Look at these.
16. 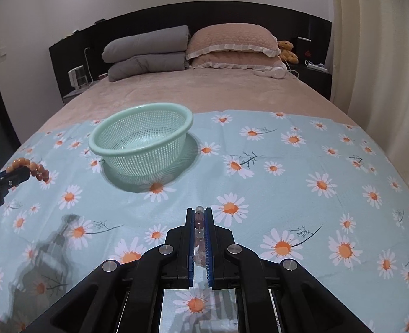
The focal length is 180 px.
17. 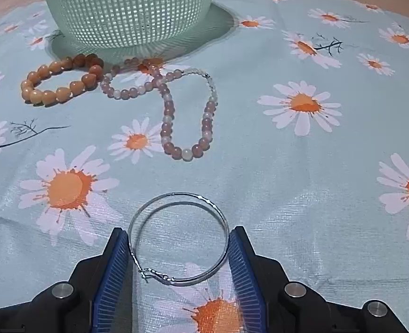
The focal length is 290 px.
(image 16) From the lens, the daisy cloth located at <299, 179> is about 0.30 m away.
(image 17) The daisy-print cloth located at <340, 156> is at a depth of 0.16 m.
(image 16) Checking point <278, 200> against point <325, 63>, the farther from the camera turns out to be point <325, 63>.
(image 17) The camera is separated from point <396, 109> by 0.19 m.
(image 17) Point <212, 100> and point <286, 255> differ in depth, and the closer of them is point <286, 255>.
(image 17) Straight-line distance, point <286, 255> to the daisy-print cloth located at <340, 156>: 0.07 m.
